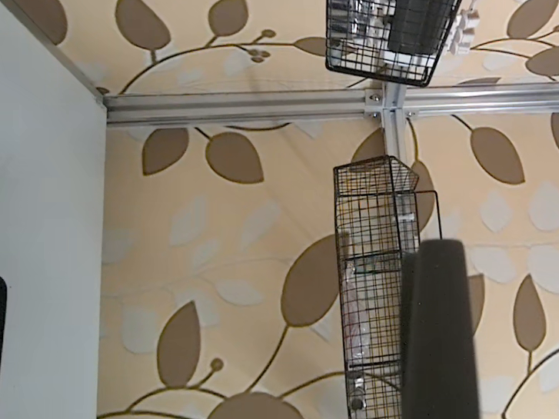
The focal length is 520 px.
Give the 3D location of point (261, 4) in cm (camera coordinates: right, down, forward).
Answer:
(-1.3, -22.6, 64.5)

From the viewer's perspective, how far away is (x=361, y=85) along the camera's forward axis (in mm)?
813

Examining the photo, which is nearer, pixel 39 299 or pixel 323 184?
pixel 39 299

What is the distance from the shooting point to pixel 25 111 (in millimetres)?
631

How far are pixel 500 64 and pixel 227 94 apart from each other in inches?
16.63

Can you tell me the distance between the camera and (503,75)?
2.514ft

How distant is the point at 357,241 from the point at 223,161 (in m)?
0.250

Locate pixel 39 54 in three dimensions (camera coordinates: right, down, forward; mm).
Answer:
(-244, -158, 669)

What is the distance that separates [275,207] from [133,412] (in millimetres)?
322

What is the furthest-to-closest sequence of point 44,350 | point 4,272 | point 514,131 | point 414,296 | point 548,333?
point 514,131
point 548,333
point 44,350
point 4,272
point 414,296

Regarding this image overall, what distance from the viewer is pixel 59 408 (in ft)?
2.105

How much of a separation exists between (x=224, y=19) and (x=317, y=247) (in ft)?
1.059

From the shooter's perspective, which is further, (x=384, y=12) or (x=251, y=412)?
(x=251, y=412)

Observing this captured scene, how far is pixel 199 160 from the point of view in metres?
0.867

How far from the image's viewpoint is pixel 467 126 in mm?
816

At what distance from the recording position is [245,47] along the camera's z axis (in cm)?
72.9

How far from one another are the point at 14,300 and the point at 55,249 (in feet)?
0.289

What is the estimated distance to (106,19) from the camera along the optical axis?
686mm

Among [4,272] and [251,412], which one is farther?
[251,412]

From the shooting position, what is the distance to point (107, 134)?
891 millimetres

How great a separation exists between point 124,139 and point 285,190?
0.817 ft

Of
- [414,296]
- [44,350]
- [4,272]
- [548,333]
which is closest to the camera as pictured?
[414,296]

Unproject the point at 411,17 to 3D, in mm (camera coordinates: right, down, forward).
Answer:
(96, -131, 364)
